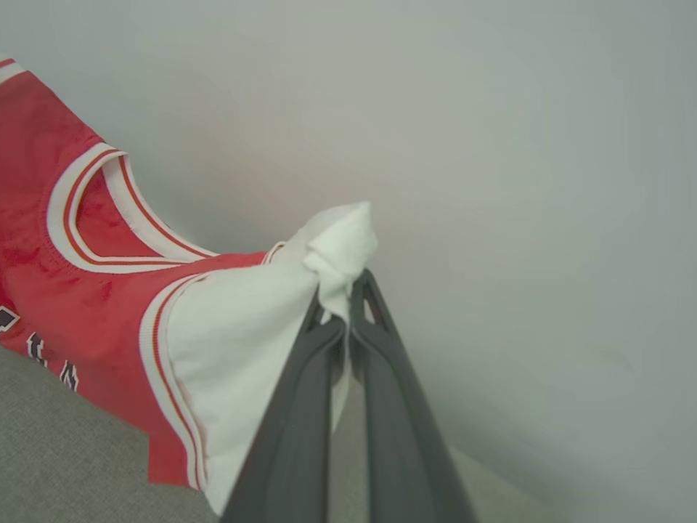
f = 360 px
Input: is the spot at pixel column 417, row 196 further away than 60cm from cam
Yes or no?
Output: no
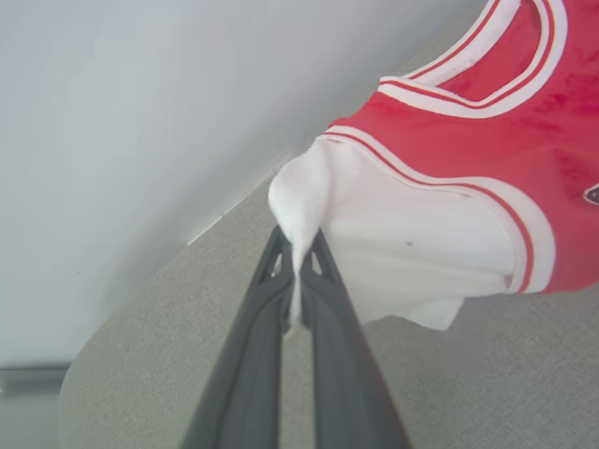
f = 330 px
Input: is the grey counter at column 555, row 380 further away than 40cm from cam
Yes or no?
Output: no
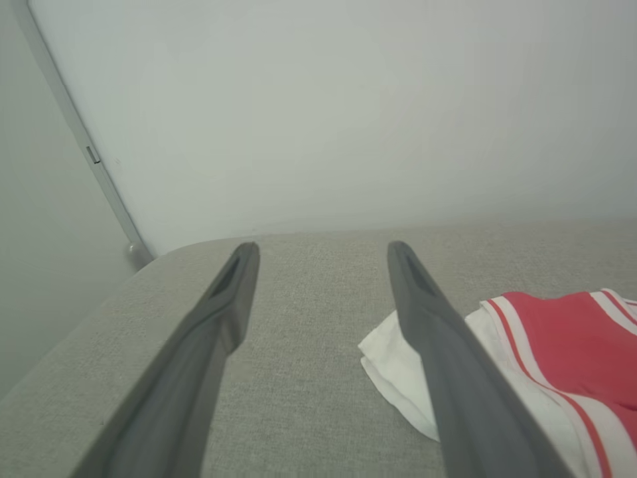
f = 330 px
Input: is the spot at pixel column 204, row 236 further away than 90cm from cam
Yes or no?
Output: no
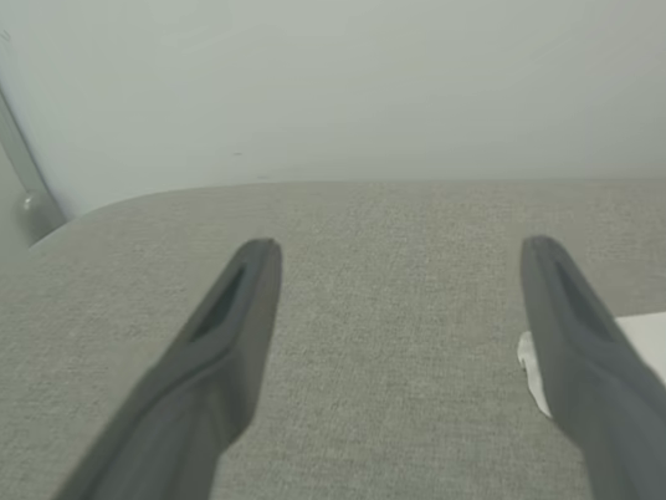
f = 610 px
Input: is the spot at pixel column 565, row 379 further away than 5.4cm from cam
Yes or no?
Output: yes
